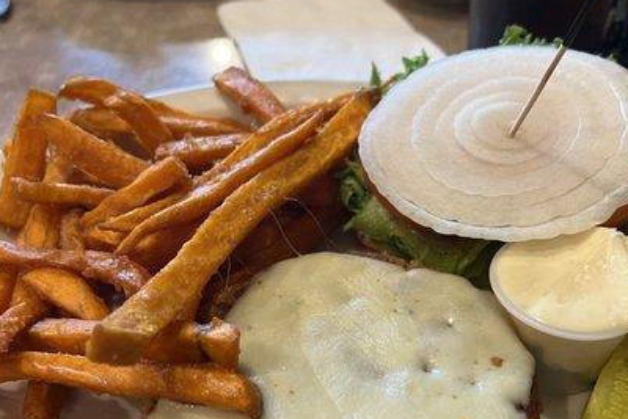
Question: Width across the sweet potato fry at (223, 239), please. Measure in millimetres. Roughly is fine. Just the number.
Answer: 12

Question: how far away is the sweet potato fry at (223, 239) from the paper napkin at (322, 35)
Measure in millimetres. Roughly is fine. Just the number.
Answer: 236

